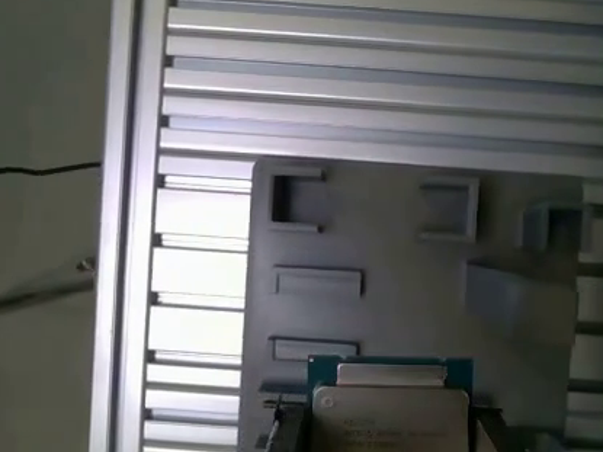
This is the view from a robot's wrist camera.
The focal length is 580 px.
Query: Can you measure the surface at (13, 259) to the chip at (390, 433)? Reply in plain English.
Result: Just about 128.0 centimetres.
Query: I want to know how far the chip at (390, 433) is from the camera. Reply in plain English.
Result: Its depth is about 15.2 centimetres.
Query: How far into the scene is the surface at (509, 438), counting from the camera? Reply in plain English.
Result: Maybe 13.4 centimetres.
Query: How far is the surface at (147, 93) from me, looking through this camera? Reply in plain English.
Result: Looks like 39.4 centimetres.
